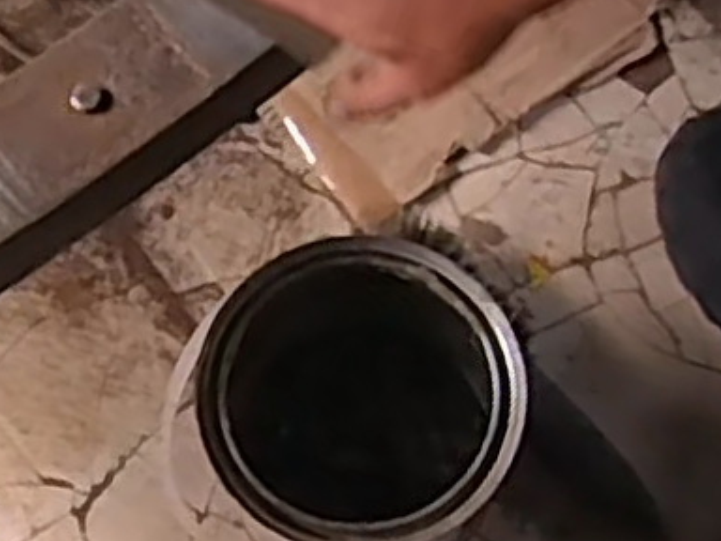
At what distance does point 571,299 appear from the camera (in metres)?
0.74

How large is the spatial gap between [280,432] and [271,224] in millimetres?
153

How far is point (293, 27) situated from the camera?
1.668 feet

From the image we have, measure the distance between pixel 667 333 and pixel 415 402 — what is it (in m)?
0.16

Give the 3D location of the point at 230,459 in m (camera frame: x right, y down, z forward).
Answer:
(-0.059, 0.086, 0.551)

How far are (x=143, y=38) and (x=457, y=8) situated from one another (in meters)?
0.14

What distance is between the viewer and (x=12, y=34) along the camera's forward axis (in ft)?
2.63

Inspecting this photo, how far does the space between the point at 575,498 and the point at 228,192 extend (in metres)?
0.28

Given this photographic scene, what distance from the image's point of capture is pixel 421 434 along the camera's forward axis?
2.253ft

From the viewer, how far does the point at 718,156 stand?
0.72 metres

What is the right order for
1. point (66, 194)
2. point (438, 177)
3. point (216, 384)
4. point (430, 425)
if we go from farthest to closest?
point (438, 177) → point (430, 425) → point (216, 384) → point (66, 194)

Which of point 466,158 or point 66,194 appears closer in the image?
point 66,194

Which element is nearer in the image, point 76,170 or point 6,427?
point 76,170

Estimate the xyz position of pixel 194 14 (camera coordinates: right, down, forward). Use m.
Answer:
(-0.071, -0.110, 0.519)

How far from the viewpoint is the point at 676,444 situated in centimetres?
70.4

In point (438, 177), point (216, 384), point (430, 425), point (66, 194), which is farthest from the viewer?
point (438, 177)

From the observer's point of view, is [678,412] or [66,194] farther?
[678,412]

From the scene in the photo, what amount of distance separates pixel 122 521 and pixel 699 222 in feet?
1.23

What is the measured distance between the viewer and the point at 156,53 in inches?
20.08

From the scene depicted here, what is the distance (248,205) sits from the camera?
2.505 feet

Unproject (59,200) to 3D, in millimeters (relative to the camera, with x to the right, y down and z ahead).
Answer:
(-121, -28, 482)

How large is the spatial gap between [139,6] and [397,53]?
0.12m

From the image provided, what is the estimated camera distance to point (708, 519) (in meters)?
0.69
